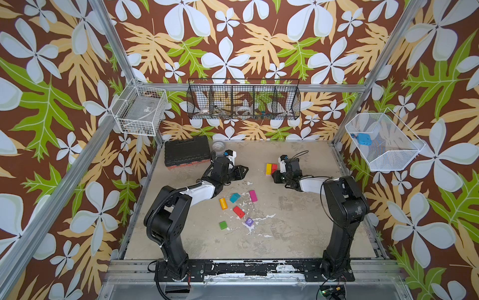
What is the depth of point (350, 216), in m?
0.52
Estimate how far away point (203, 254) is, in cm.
80.1
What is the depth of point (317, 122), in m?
1.15
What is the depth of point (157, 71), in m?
0.90
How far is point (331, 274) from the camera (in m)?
0.69
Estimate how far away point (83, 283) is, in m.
0.63
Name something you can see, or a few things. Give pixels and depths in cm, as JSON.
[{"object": "purple number nine cube", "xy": [249, 221], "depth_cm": 87.6}, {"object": "red rectangular block", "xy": [237, 209], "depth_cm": 93.8}, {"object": "magenta block", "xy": [252, 193], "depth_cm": 99.2}, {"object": "orange supermarket block", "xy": [223, 202], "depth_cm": 94.6}, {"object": "white wire basket", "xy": [140, 109], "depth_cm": 87.5}, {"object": "green square block", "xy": [223, 224], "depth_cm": 88.0}]
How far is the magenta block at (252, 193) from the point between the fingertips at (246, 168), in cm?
15.6
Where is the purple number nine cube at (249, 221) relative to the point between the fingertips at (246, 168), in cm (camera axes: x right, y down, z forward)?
1.4, 25.2, -4.8
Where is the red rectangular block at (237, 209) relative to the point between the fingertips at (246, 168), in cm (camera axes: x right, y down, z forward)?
-4.7, 21.1, 1.4
